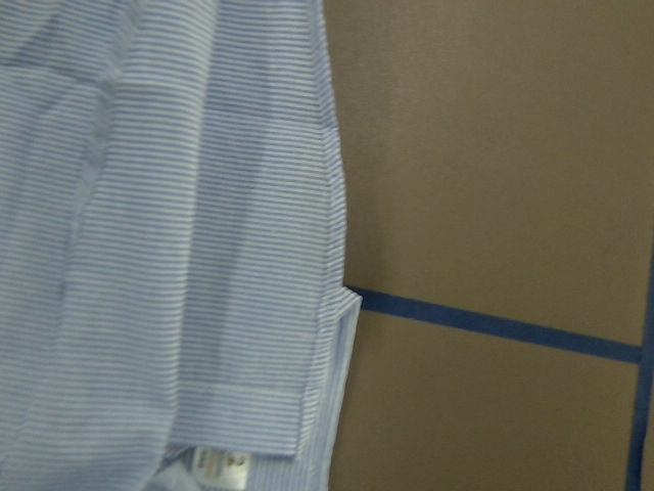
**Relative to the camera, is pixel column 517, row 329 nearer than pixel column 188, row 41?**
no

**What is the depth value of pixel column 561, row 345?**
~0.25 meters

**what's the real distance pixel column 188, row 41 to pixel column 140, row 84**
~0.03 meters

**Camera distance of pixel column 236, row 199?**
~0.21 meters

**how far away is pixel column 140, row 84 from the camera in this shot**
~0.20 meters

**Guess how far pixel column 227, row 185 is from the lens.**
~0.21 meters

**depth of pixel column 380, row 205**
~0.23 meters

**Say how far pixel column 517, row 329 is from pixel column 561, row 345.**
~0.03 meters

